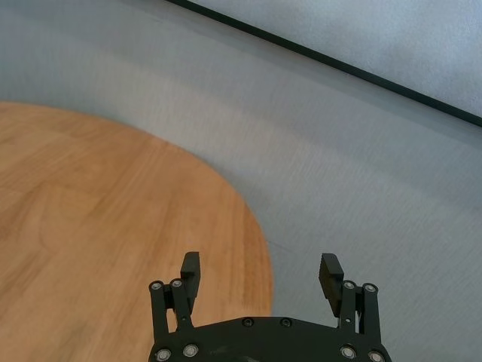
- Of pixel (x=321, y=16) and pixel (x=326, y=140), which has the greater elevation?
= pixel (x=321, y=16)
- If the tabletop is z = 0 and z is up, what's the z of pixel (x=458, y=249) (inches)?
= 1.5
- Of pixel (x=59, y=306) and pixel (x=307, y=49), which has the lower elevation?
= pixel (x=59, y=306)
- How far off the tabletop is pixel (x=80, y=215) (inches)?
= 0.0
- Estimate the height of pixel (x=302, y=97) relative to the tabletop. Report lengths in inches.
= 7.0
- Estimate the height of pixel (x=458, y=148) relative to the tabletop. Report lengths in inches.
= 7.7
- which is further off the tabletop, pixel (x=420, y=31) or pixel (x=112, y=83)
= pixel (x=420, y=31)
